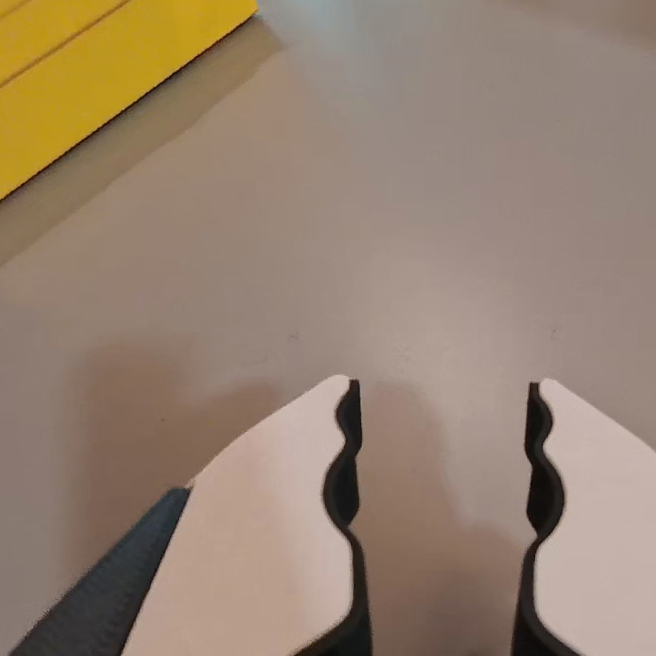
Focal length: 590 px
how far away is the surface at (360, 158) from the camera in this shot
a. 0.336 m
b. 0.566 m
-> a
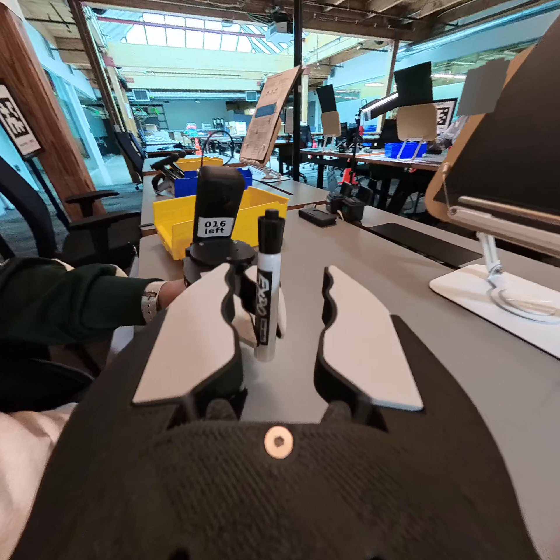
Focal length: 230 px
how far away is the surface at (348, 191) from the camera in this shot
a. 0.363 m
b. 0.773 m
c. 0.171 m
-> b
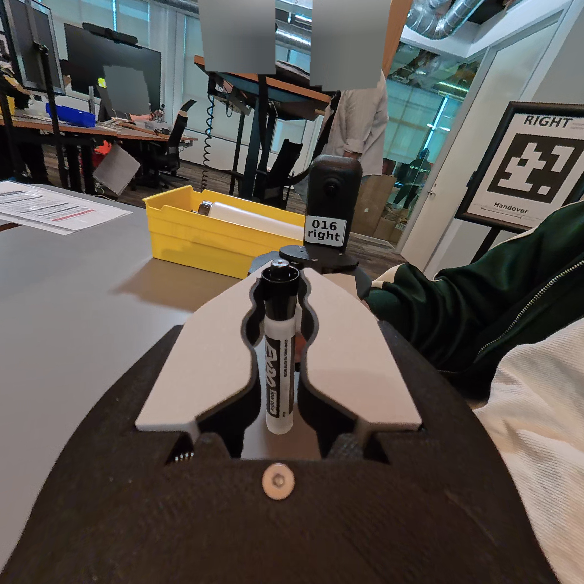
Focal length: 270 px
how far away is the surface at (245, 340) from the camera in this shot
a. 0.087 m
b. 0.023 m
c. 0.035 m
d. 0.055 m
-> a
